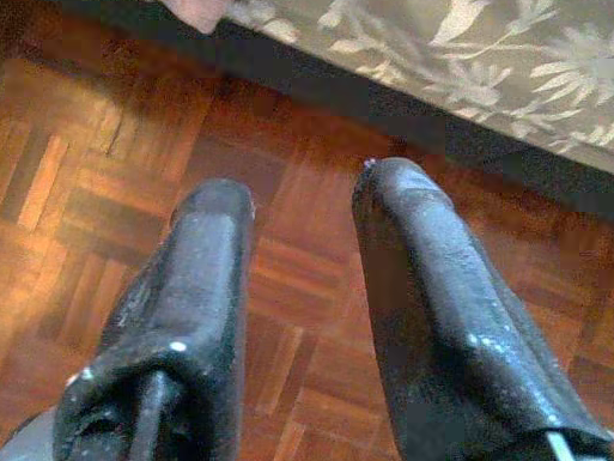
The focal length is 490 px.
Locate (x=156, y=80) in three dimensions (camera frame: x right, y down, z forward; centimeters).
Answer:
(-21.7, -21.4, 67.6)

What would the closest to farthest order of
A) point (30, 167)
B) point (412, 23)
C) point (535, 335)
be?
point (535, 335), point (412, 23), point (30, 167)

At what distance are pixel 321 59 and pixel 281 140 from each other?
0.685 feet

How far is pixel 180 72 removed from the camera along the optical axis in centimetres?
68.0

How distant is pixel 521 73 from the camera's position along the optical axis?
0.42 m

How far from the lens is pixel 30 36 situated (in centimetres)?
64.8

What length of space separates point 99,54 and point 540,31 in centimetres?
56.2

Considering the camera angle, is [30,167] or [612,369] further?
[612,369]

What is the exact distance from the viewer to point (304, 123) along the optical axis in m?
0.71

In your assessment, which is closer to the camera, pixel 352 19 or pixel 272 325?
pixel 352 19

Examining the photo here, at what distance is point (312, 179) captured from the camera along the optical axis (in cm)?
71.7

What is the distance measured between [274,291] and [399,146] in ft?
0.96

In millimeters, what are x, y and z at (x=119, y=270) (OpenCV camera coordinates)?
(-272, 57, 670)

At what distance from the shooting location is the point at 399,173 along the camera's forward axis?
83 mm

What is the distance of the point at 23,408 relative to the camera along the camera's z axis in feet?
2.08

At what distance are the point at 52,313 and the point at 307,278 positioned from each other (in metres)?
0.37

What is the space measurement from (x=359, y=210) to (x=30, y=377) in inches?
27.84

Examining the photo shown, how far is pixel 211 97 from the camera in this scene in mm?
688

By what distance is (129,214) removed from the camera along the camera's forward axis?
2.214 feet

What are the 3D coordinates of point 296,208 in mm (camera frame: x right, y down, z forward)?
(-19, -32, 712)

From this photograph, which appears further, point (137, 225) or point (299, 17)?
point (137, 225)

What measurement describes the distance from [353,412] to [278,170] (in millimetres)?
389

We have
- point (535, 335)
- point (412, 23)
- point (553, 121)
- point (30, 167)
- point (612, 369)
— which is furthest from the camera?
point (612, 369)
